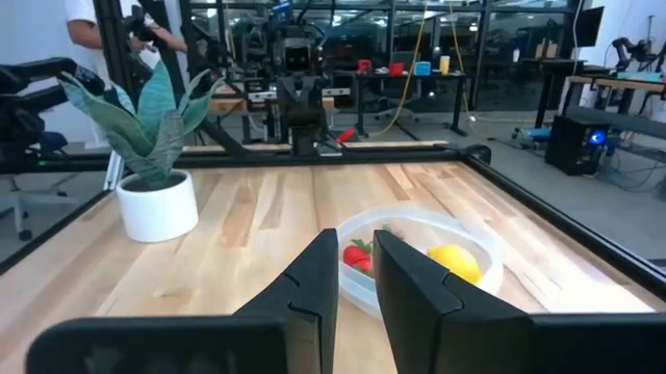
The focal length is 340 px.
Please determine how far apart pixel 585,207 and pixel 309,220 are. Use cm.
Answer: About 266.4 cm
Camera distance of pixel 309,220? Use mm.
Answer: About 516 mm
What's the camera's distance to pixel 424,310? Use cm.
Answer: About 6.7 cm
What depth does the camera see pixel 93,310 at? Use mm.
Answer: About 336 mm
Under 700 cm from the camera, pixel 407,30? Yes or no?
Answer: Yes
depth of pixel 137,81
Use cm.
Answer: About 66.7 cm
